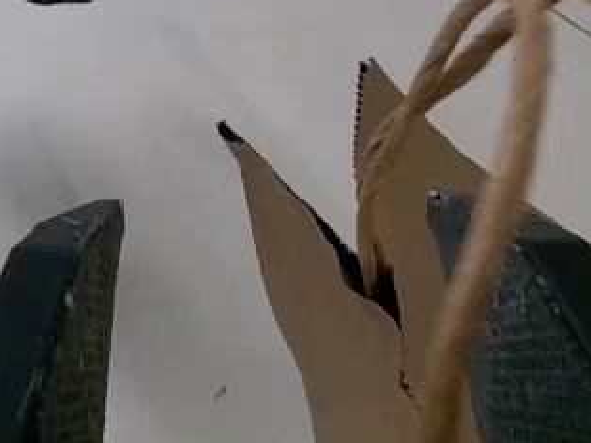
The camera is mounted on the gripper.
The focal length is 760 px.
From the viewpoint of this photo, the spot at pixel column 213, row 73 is 41.2 cm away.
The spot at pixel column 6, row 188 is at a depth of 40.2 cm.
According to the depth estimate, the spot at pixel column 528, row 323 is 7.8 cm from the camera.
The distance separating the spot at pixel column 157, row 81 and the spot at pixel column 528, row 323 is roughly 36.7 cm.
